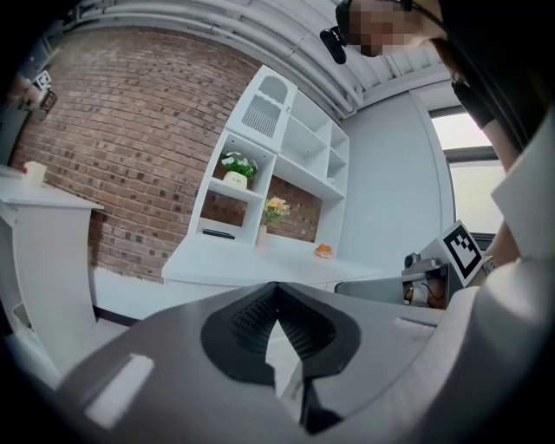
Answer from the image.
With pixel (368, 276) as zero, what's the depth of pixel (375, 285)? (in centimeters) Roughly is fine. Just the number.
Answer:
-42
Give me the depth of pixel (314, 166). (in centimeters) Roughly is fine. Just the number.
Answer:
98
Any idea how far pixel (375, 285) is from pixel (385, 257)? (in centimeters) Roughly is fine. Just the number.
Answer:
111
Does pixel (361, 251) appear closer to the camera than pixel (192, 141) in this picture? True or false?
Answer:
false
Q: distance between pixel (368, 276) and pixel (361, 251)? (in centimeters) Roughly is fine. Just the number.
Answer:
60
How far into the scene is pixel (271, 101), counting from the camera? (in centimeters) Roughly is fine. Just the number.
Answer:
62
